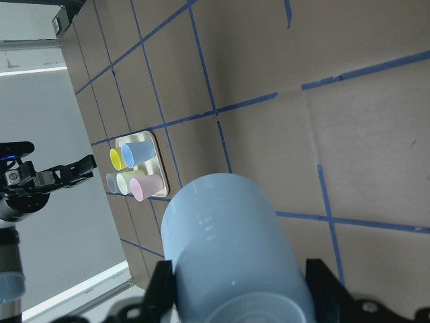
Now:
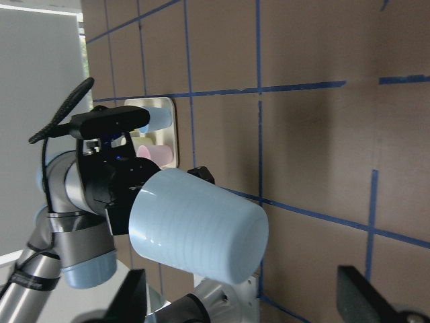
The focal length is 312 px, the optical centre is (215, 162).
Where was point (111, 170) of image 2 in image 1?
moved
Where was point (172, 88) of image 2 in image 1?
[149, 122]
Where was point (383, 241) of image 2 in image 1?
[342, 228]
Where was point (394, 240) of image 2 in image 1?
[348, 225]
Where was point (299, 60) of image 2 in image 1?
[238, 81]
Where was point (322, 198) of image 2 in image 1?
[285, 198]
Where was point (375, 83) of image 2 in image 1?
[299, 90]
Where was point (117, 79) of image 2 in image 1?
[106, 122]
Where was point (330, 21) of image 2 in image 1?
[253, 44]
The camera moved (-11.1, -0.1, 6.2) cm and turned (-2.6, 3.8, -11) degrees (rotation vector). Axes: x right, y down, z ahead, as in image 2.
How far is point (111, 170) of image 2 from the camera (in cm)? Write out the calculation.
Same point in image 1: it moved, so can't triangulate
Depth ≈ 31.7 cm
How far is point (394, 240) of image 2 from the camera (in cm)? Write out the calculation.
Same point in image 1: (348, 225)
Lens distortion: small
With the camera's turn undone = (348, 225) rotated by (2.6, -3.8, 11) degrees = (311, 231)
Disparity in x = 311 − 394 = -83 px
Pixels from centre = 311 − 215 = 96 px
Depth = (focal length × move right − pixels from centre × move ahead) ÷ disparity = (312 × (-11.1) − 96 × 6.2) ÷ (-83) = (-3463.2 − 595.2) ÷ (-83) = -4058.4 ÷ (-83) = 48.9 cm
